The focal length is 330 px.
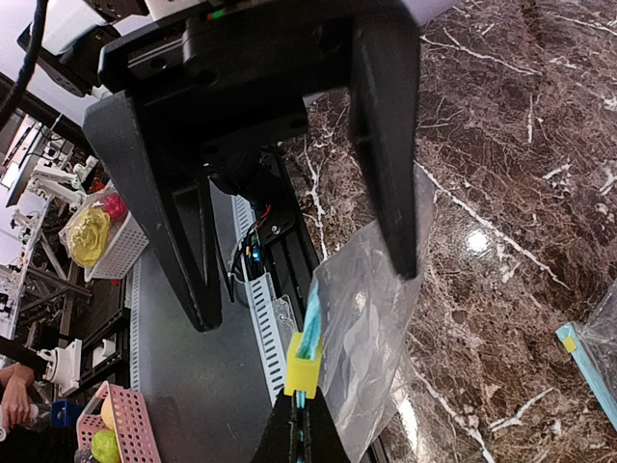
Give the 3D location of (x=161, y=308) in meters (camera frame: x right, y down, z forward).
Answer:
(-0.286, 0.157, 0.633)

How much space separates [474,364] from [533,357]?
0.06 m

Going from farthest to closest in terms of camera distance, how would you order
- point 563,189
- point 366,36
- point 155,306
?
point 155,306 → point 563,189 → point 366,36

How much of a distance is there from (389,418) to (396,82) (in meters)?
0.33

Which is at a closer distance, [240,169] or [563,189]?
[563,189]

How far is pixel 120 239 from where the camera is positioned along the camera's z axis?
0.70 meters

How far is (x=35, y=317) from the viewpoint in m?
2.56

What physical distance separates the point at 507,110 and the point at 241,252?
0.47m

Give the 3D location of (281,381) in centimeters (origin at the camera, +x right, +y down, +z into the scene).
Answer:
(-2.4, 19.2, 39.7)

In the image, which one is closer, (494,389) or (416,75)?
(416,75)

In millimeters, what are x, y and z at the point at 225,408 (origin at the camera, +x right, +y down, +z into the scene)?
(-108, 256, 427)

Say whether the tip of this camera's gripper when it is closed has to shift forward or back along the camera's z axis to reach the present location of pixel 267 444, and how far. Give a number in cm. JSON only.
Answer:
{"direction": "back", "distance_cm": 3.1}

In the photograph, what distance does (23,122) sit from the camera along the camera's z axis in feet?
8.62

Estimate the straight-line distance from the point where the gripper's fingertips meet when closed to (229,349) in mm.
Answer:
413

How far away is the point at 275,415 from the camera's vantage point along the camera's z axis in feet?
0.25

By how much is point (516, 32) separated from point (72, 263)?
13.092 feet

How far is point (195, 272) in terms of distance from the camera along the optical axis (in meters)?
0.10

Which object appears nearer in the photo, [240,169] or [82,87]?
[82,87]

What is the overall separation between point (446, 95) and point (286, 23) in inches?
17.52

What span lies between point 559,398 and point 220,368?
1.455ft

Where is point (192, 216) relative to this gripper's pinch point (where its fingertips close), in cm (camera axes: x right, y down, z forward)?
(-4.1, -5.8, 2.8)

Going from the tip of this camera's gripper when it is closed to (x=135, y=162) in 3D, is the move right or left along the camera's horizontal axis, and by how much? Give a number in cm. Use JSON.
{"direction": "left", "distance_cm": 4.8}

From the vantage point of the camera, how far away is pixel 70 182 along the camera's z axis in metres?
1.05

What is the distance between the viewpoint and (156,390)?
21.08 inches

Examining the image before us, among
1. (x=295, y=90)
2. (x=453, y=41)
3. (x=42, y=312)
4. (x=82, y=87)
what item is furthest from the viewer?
(x=42, y=312)

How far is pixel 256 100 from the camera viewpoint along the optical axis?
125mm

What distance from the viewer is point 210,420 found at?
43.2cm
